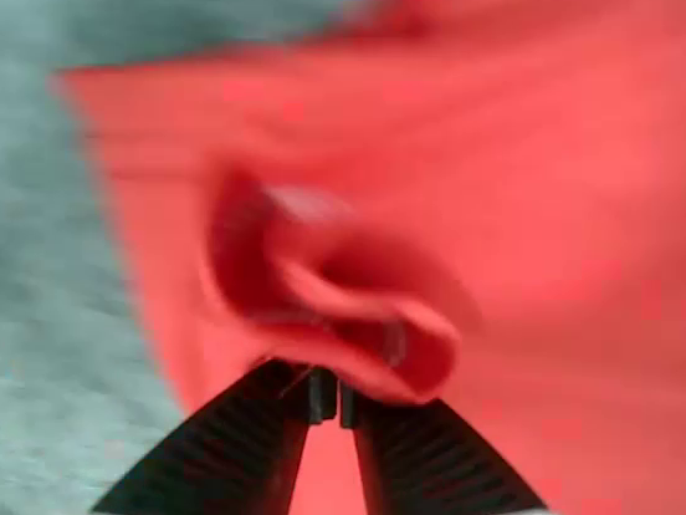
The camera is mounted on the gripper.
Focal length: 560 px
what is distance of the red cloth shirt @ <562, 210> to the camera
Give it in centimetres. 11.1 centimetres.
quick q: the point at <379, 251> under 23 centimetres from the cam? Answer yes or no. Yes.
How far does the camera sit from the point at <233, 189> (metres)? 0.118 metres.
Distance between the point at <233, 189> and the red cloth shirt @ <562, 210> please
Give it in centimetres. 6.7 centimetres.
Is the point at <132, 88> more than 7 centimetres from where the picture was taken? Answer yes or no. Yes.
